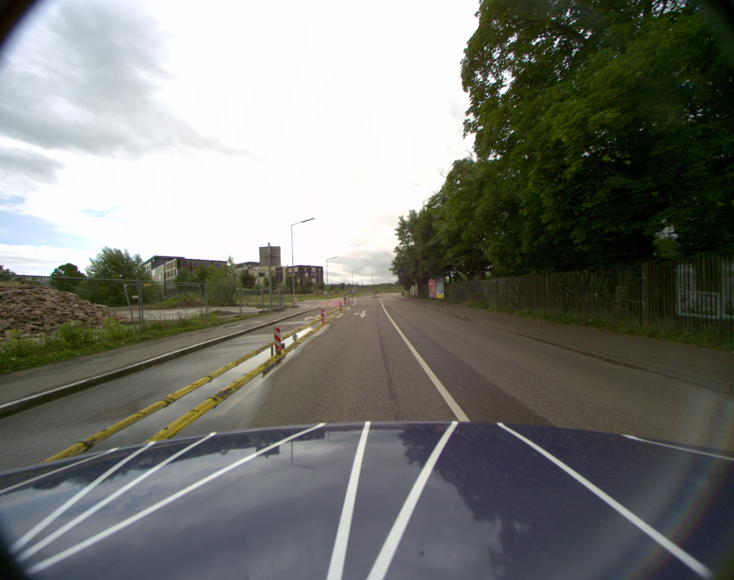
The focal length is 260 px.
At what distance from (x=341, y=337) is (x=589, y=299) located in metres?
8.86

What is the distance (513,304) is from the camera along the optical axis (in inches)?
547

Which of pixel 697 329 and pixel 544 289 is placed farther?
pixel 544 289

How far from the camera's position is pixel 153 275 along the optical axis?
47816 mm

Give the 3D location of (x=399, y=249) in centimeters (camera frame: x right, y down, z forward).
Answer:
(415, -569, 3394)

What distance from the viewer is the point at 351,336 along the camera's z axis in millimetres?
9538

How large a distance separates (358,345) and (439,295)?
75.3ft

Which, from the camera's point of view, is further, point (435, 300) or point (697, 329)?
point (435, 300)

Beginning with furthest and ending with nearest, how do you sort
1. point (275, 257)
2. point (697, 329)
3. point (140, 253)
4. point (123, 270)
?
point (140, 253) → point (123, 270) → point (275, 257) → point (697, 329)

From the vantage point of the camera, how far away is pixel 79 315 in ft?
40.5

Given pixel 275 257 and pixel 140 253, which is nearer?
pixel 275 257

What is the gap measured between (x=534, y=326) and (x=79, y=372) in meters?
13.6

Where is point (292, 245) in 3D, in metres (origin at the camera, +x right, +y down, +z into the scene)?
(-7.55, -4.66, 25.60)

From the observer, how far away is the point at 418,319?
45.5ft

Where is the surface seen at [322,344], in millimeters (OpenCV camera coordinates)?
(-1485, 1672, 8347)

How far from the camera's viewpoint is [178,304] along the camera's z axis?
29.8 meters

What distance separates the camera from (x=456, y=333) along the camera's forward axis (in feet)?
31.3

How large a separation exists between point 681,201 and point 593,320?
13.2ft

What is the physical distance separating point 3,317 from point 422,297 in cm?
3408

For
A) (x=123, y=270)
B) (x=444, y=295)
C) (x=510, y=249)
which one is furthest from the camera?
(x=123, y=270)

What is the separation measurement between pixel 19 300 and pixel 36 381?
10.4 metres

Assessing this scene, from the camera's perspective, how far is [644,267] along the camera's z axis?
7.21m

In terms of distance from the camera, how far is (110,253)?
3741 cm
